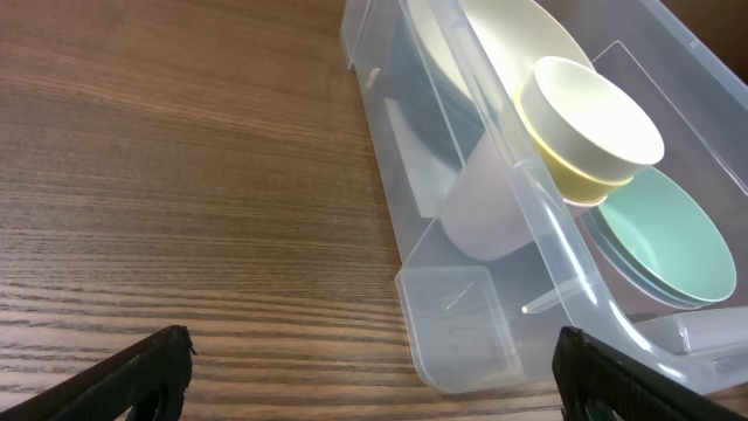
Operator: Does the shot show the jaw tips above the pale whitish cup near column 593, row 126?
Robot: No.
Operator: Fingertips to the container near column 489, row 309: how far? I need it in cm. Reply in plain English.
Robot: approx 8.6 centimetres
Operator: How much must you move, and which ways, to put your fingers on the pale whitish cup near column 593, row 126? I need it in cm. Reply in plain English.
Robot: 10.3 centimetres right, 3.0 centimetres up and 10.7 centimetres forward, gripper frame.
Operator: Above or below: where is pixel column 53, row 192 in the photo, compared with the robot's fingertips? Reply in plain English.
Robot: In the photo, pixel column 53, row 192 is above the robot's fingertips.
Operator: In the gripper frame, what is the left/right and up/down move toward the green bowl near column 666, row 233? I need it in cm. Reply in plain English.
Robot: To line the gripper up with the green bowl near column 666, row 233 in its own frame, it should move 22.7 centimetres right and 7.2 centimetres down.
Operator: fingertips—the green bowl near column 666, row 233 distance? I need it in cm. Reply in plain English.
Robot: My estimate: 30.2 centimetres.
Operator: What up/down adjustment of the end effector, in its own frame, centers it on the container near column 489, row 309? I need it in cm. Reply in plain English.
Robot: The up/down move of the end effector in its own frame that lines it up with the container near column 489, row 309 is 3.8 centimetres down.
